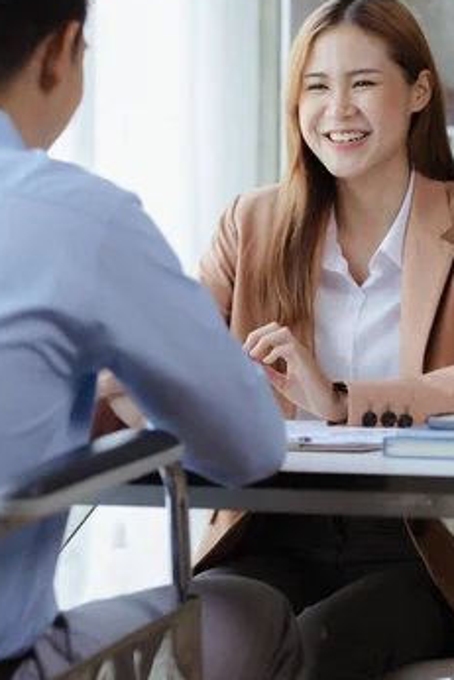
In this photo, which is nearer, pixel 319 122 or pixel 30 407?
pixel 30 407

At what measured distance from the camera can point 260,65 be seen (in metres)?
4.64

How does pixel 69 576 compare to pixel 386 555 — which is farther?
pixel 69 576

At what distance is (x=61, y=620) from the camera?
69.5 inches

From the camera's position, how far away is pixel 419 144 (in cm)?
292

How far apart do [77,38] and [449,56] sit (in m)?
2.98

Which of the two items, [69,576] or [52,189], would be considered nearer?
[52,189]

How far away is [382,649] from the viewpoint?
238cm

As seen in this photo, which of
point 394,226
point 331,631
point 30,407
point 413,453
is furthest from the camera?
point 394,226

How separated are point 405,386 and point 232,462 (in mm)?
647

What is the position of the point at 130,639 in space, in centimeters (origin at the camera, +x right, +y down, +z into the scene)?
(-9, 27, 167)

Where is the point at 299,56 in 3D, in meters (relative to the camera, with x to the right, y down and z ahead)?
(0.11, -0.44, 2.90)

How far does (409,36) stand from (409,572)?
0.87m

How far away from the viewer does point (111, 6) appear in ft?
13.0

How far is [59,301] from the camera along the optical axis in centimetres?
162

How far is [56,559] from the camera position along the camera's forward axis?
1.71 meters

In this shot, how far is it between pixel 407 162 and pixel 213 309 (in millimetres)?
1201

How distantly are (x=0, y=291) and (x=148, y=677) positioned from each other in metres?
0.39

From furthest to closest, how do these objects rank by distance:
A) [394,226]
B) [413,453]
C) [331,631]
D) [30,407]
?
[394,226], [331,631], [413,453], [30,407]

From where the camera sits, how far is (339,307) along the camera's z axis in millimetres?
2814

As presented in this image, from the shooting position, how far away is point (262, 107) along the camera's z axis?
4650 millimetres

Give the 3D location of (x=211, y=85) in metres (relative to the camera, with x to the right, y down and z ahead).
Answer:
(-0.04, -0.59, 4.32)

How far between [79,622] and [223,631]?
220mm
